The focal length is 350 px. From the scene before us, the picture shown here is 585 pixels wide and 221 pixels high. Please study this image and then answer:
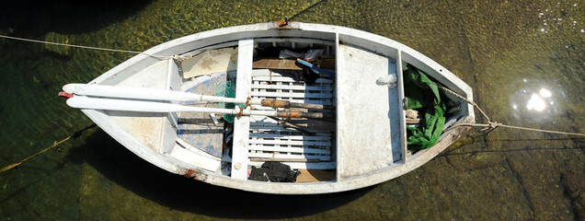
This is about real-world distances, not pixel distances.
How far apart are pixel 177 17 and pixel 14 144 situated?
3.66 metres

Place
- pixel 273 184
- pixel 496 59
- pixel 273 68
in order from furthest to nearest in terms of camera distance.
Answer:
pixel 496 59, pixel 273 68, pixel 273 184

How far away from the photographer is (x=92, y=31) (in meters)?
6.67

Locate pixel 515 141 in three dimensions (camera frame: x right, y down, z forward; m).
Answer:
(3.98, 0.55, 6.16)

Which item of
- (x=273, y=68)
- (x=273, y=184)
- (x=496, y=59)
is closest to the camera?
(x=273, y=184)

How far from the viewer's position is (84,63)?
648 cm

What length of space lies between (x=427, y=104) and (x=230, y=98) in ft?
9.55

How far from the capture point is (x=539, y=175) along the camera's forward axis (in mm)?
5984

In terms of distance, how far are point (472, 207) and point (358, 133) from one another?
2822 millimetres

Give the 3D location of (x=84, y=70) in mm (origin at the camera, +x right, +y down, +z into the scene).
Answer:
(-3896, -748, 6453)

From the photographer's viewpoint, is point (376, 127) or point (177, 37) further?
point (177, 37)

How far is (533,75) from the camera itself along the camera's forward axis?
6406 millimetres

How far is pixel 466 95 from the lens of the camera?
475cm

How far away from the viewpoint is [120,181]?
603 centimetres

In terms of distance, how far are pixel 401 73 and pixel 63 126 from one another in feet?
19.3

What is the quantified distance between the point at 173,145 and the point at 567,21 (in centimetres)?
748

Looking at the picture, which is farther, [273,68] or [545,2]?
[545,2]

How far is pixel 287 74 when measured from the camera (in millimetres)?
5574

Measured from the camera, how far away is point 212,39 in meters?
5.05

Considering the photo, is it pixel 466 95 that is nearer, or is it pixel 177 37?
pixel 466 95

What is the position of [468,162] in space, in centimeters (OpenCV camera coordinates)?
(310, 91, 607)

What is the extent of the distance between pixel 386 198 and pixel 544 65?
3906 millimetres

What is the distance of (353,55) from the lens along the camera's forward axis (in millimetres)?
5066
